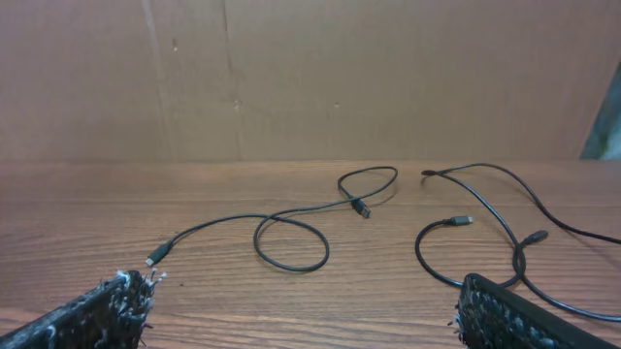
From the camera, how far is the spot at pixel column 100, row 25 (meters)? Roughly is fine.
approximately 0.56 meters
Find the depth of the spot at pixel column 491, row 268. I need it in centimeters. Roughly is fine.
approximately 35 centimeters
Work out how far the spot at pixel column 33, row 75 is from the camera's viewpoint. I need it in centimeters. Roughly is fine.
approximately 60 centimeters
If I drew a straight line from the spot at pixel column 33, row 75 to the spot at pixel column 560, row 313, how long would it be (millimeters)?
approximately 891 millimeters
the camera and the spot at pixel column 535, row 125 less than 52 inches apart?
yep
